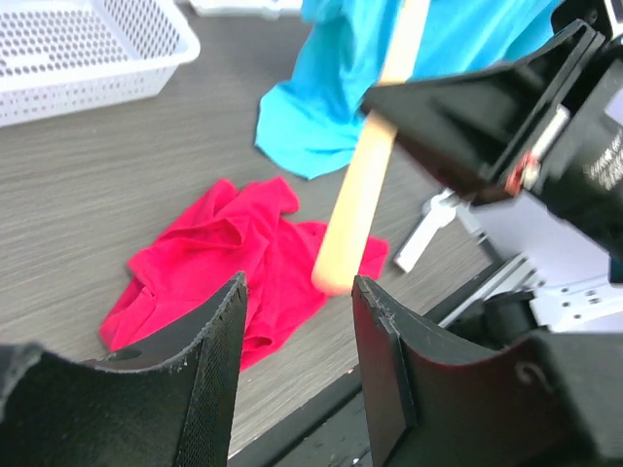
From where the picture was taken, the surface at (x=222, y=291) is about 12.8cm away.
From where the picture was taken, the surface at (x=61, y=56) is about 52.7cm away.
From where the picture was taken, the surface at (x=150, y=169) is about 51.2cm away.
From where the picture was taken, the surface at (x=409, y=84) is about 20.2cm away.
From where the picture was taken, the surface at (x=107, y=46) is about 57.1cm away.
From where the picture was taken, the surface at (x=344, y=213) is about 21.6cm away.
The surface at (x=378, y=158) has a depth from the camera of 20.7cm.
